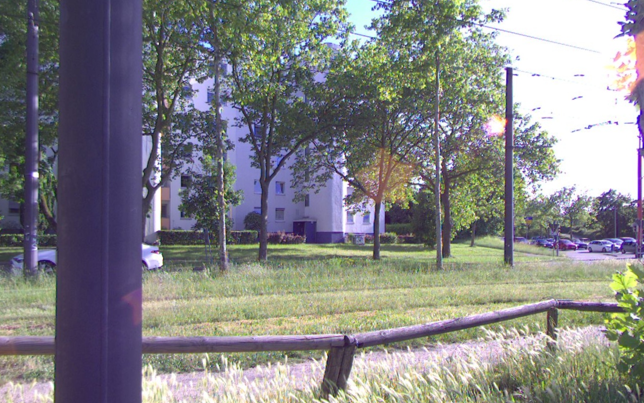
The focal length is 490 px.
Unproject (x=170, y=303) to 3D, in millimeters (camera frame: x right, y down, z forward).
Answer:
(-2684, 1724, 8461)

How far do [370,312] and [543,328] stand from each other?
8.64ft

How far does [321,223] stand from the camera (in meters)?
51.7

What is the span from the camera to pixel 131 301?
30.2 feet

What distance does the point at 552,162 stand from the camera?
33.3 metres

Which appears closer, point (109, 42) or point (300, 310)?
point (109, 42)

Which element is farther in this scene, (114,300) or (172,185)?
(172,185)

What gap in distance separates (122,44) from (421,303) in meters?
8.25

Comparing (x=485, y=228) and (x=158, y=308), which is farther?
(x=485, y=228)

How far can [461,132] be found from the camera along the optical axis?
106 ft

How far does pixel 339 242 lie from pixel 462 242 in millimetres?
18718

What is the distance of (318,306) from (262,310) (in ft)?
3.70

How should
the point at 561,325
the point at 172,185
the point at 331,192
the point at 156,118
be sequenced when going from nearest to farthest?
the point at 561,325 < the point at 156,118 < the point at 172,185 < the point at 331,192

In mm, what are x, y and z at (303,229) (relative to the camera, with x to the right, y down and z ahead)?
(-2044, 2898, 52064)

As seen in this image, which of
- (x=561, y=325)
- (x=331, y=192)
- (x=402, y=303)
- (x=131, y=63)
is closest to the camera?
(x=131, y=63)

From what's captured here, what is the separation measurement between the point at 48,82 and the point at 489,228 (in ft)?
235

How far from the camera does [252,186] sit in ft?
168

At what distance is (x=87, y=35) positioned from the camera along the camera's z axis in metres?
1.78

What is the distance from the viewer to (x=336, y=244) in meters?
42.2

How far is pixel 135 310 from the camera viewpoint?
7706mm

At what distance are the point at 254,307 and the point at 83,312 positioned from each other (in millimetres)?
2771

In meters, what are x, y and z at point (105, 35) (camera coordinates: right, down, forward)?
(-0.81, -0.59, 1.82)

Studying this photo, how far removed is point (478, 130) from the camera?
32.4 metres
